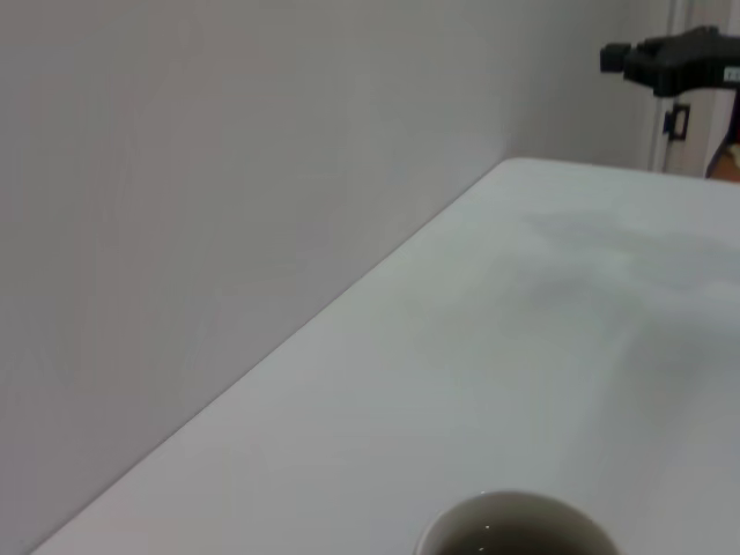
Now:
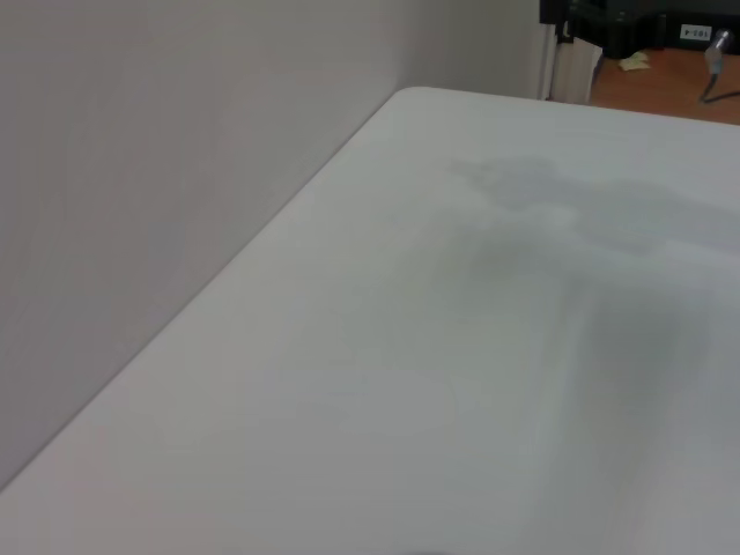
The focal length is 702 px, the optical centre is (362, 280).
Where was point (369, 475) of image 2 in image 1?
[461, 471]
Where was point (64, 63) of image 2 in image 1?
[230, 108]
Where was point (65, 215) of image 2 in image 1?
[218, 231]
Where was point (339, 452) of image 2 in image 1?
[435, 450]
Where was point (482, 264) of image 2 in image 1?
[578, 304]
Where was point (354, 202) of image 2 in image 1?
[458, 249]
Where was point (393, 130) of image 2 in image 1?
[498, 191]
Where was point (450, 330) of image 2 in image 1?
[543, 357]
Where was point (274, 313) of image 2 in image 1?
[382, 336]
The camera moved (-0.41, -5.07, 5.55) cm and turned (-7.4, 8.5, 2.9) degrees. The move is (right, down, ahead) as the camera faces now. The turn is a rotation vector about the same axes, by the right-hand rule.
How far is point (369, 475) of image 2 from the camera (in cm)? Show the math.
Same point in image 1: (461, 471)
Lens distortion: small
With the camera's turn undone = (461, 471) rotated by (7.4, -8.5, -2.9) degrees = (362, 372)
Disparity in y = 372 - 475 = -103 px
Pixels from centre = 372 - 280 = 92 px
Depth = (focal length * move down - pixels from centre * move ahead) / disparity = (702 * (-5.07) - 92 * 5.55) / (-103) = (-3559.14 - 510.6) / (-103) = -4069.74 / (-103) = 39.5 cm
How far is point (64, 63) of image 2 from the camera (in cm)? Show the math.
Same point in image 1: (230, 108)
Lens distortion: small
With the camera's turn undone = (230, 108) rotated by (7.4, -8.5, -2.9) degrees = (98, 9)
Disparity in y = 9 - 63 = -54 px
Pixels from centre = 9 - 280 = -271 px
Depth = (focal length * move down - pixels from centre * move ahead) / disparity = (702 * (-5.07) - (-271) * 5.55) / (-54) = (-3559.14 - (-1504.05)) / (-54) = -2055.09 / (-54) = 38.1 cm
